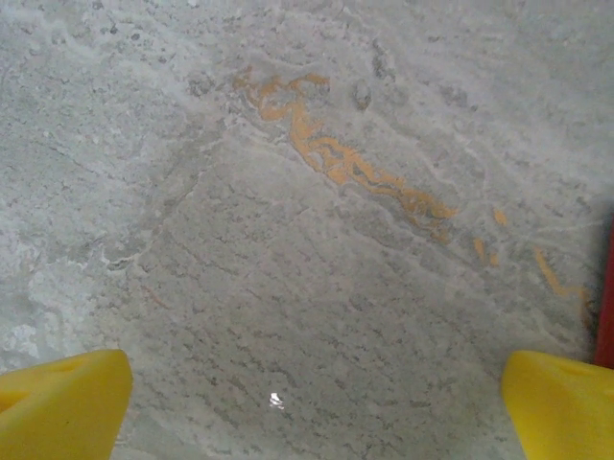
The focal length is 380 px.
Prompt: How far off is point (327, 427) from point (111, 319) (centimetres)?
Response: 7.3cm

Prompt: What is the distance between the camera and point (416, 275) (centimetres)?
Response: 9.9cm

Prompt: Find the distance between point (416, 275) and point (82, 268). Give it in centimetres.
Response: 10.2cm

Prompt: Point (111, 319): more than 6cm from the lens or not? True or false?
Response: True

Prompt: Is point (327, 427) less than 20cm from the camera? True or false?
Response: True

Prompt: Is point (47, 315) less than 5cm from the camera? True or false?
Response: False

Prompt: Camera-to-point (193, 129) range (centimetres)?
Response: 11.1cm

